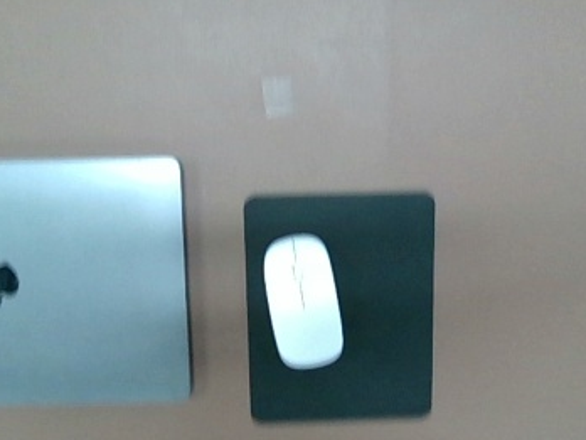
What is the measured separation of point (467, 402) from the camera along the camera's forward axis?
0.594 m

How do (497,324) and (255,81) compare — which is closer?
(255,81)

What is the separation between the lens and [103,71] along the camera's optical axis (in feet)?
1.759

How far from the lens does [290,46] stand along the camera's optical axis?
53.5 cm

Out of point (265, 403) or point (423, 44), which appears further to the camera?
point (265, 403)

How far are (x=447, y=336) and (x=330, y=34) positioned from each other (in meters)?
0.282

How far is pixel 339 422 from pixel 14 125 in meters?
0.382

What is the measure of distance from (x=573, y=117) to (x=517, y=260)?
13.2cm

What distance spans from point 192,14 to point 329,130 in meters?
0.145

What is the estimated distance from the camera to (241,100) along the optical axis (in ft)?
1.779

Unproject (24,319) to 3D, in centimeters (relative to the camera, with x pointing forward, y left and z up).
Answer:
(56.6, 23.1, -8.6)

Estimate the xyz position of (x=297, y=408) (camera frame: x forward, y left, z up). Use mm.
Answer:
(592, -4, -171)

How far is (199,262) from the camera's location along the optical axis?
566 millimetres

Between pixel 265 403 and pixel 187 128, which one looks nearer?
pixel 187 128

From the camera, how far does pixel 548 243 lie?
0.569 meters

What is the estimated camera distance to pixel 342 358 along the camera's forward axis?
58.4 cm

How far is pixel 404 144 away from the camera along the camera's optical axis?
0.551m

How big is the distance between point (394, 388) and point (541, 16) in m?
0.346

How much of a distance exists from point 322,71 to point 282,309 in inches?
7.95

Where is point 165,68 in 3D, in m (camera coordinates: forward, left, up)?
(0.537, 0.104, 0.124)

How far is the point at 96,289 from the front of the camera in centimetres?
56.1
